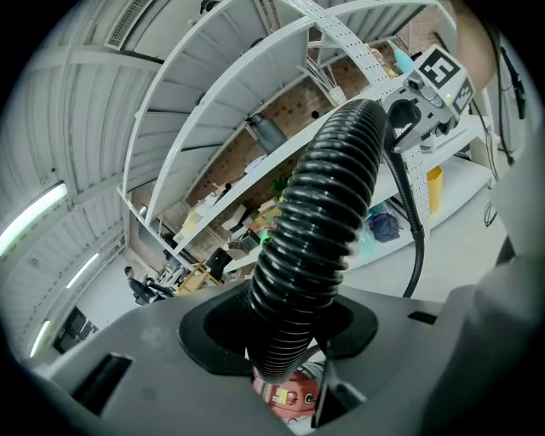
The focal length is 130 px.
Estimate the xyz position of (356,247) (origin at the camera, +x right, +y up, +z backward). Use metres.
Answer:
(0.531, -0.199, -0.766)

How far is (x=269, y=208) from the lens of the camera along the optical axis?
3.844 feet

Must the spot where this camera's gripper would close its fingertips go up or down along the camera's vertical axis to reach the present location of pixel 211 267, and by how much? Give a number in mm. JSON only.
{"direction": "down", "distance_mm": 446}

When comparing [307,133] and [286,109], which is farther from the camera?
[286,109]

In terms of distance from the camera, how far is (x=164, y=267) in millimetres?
2621

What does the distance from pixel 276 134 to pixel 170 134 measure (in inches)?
42.94

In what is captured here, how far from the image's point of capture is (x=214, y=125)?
680 millimetres

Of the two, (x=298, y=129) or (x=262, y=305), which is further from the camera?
(x=298, y=129)

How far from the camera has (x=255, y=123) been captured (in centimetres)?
53.8

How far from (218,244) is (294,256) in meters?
2.074

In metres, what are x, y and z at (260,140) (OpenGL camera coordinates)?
(-0.077, 0.371, -0.561)

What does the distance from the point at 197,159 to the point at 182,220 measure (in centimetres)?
126.6

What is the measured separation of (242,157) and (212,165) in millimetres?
361

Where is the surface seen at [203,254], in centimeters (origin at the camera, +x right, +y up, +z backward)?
(-132.2, -66.7, -211.0)

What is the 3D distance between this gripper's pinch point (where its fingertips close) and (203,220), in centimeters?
82.2

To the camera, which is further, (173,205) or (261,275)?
(173,205)

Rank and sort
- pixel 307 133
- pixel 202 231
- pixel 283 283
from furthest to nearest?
pixel 202 231, pixel 307 133, pixel 283 283

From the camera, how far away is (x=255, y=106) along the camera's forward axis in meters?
0.824

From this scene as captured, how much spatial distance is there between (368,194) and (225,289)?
11.5cm

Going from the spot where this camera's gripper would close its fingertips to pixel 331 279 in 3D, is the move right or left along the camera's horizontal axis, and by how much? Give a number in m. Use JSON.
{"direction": "right", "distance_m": 0.021}

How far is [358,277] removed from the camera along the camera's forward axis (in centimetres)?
83.2

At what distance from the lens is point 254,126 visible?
543 mm

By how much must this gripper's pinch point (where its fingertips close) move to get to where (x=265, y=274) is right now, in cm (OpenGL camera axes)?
(-1.4, 2.2, 4.3)

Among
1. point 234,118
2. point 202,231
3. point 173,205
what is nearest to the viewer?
point 234,118

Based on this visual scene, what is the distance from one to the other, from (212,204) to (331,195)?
92.1 cm

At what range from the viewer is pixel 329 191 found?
0.212ft

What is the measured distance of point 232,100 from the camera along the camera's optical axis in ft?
1.827
